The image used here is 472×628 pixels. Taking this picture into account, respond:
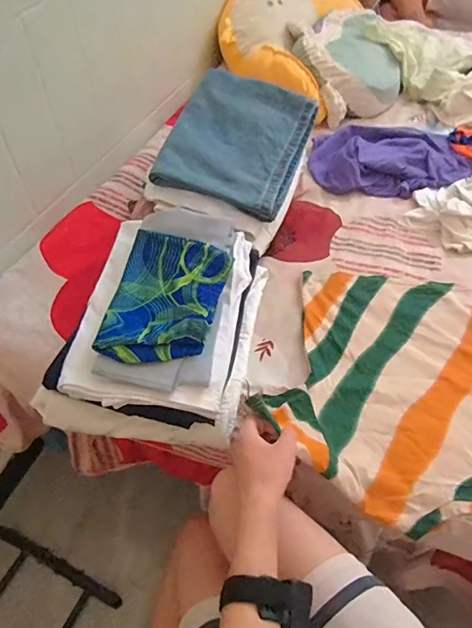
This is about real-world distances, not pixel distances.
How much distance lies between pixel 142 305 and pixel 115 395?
5.75 inches

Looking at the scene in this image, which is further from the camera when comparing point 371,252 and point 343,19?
point 343,19

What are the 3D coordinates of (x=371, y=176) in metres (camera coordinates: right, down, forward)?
(0.323, -0.329, 1.074)

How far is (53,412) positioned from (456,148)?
112.6cm

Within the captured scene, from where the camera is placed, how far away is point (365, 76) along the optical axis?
1.424 metres

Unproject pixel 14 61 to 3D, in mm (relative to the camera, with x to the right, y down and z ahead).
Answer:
(-372, -424, 749)

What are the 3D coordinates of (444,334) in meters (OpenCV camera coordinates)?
(0.367, 0.037, 0.786)

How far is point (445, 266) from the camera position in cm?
91.6

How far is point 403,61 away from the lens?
136.0 centimetres

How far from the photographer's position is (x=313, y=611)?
45.3 cm

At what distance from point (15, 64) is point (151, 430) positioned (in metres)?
0.651

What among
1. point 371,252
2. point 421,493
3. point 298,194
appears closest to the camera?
point 421,493

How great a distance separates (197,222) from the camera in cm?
74.2

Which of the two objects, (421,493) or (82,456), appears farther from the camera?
(82,456)

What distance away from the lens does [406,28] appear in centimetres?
142.7

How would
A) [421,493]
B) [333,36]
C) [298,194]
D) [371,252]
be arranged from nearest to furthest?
[421,493] < [371,252] < [298,194] < [333,36]

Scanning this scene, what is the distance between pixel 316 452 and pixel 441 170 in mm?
833

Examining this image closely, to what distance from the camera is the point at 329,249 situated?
0.954m

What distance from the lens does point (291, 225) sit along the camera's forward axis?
0.991m

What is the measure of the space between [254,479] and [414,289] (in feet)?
1.741

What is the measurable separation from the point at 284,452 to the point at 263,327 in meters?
0.330

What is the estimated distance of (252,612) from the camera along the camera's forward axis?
0.395 metres

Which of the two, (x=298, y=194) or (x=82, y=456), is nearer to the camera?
(x=82, y=456)
